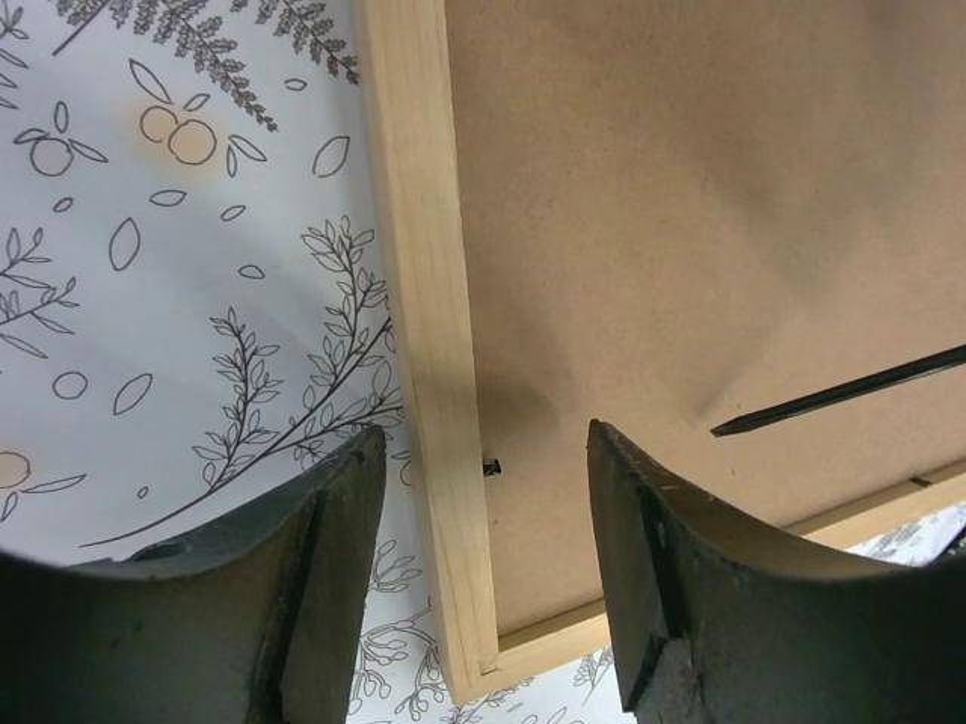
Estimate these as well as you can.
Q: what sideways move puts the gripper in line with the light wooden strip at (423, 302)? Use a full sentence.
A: To line the gripper up with the light wooden strip at (423, 302), it needs to move 1.3 centimeters left.
